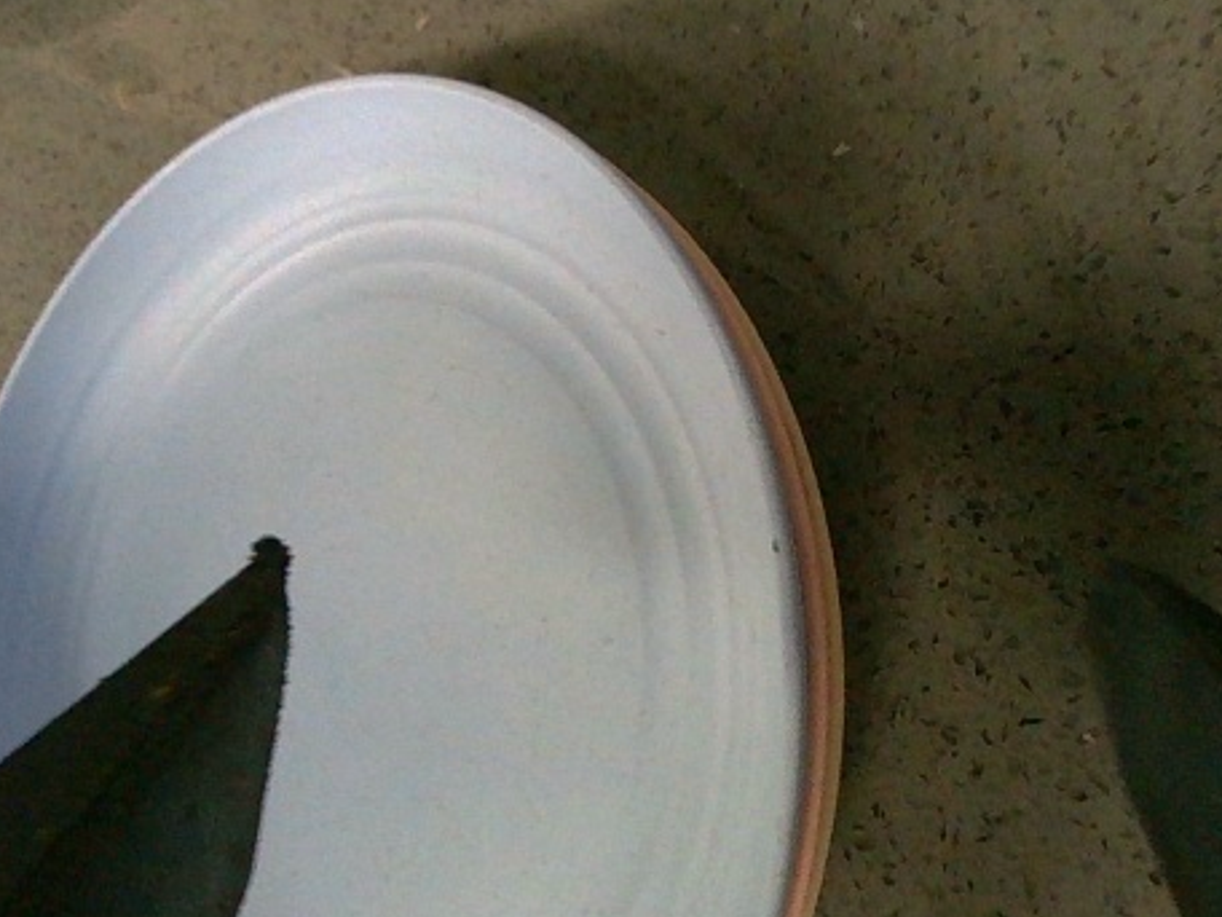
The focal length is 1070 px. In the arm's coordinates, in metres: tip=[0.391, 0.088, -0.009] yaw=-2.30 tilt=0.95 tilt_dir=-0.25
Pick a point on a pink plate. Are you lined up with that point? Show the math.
Pink plate: pixel (802, 580)
Spot straight below the gripper: (931, 622)
Error right in the image ≈ -0.007 m
Error up in the image ≈ 0.005 m
Image right, in the arm's axes = (cos(yaw), sin(yaw)) = (cos(-2.30), sin(-2.30)) = (-0.666, -0.746)
Image up, in the arm's axes = (-sin(yaw), cos(yaw)) = (0.746, -0.666)
Move = error right × image right + error up × image up = -0.007 × (-0.666, -0.746) + 0.005 × (0.746, -0.666) = (0.008, 0.002) m
New position = tip + move = (0.391, 0.088) + (0.008, 0.002) = (0.399, 0.090) m
Distance to move = √(0.008² + 0.002²) = 0.008 m
Lined up (within 0.02 m)? 0.008 < 0.02, so yes
